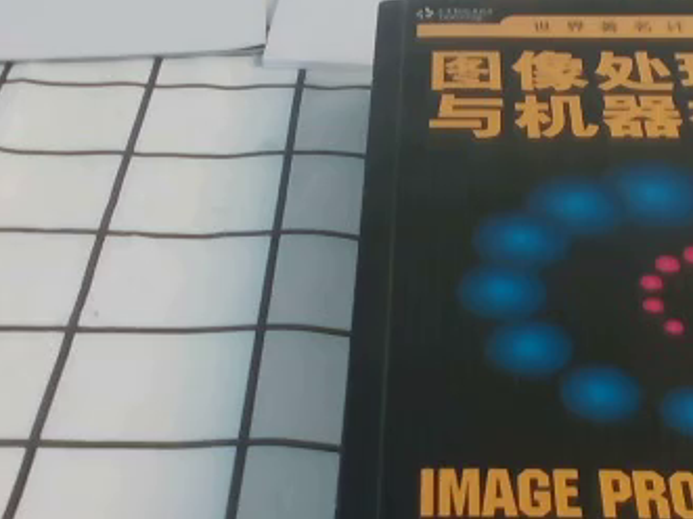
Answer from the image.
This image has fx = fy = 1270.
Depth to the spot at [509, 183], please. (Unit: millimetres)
~313 millimetres
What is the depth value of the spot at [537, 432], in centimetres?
~24.6 centimetres
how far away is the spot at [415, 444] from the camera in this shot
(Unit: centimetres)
~24.5 centimetres
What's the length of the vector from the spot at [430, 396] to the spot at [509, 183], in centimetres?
~7.7 centimetres
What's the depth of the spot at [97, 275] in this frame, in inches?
~13.6 inches
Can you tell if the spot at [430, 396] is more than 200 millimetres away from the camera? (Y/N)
Y
